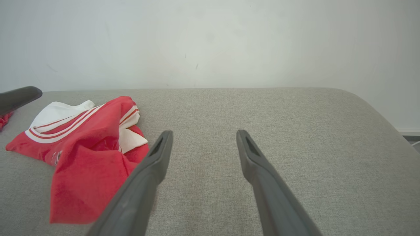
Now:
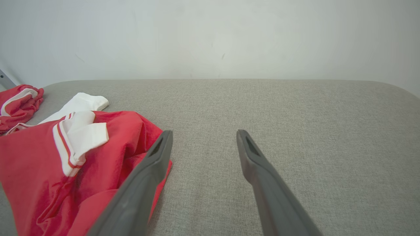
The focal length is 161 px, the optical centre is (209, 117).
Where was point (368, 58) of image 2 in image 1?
[325, 67]
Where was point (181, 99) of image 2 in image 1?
[154, 109]
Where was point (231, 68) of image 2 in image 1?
[205, 78]
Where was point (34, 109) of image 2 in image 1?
[3, 123]
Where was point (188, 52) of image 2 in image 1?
[163, 62]
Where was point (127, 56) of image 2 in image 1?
[102, 66]
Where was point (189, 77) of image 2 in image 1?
[165, 86]
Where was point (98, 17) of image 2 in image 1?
[71, 29]
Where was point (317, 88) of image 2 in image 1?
[278, 95]
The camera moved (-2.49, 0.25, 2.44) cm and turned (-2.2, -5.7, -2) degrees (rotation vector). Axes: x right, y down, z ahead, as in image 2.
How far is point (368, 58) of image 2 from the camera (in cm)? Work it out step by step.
Same point in image 1: (325, 67)
Lens distortion: too large to triangulate
Depth by eye ≈ 41.8 cm
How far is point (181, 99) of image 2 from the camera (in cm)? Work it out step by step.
Same point in image 1: (154, 109)
Lens distortion: small
With the camera's turn undone = (154, 109) rotated by (2.2, 5.7, 2) degrees = (172, 102)
Parallax in x = 172 − 181 = -9 px, too small to triangulate
Depth by eye ≈ 32.6 cm
